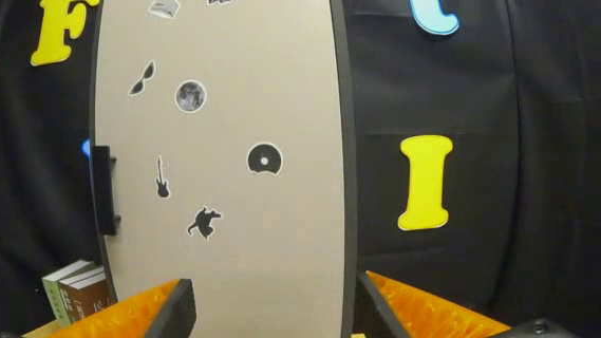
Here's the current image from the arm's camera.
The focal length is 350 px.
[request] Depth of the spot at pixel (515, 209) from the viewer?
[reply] 96 centimetres
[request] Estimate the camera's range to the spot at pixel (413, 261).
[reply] 99 centimetres
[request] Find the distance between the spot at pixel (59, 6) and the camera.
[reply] 69 centimetres
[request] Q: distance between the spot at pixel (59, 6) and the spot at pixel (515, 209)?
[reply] 160 centimetres
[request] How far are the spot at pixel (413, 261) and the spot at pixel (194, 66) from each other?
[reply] 91 centimetres
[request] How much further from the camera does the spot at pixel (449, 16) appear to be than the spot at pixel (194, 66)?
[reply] 47 centimetres
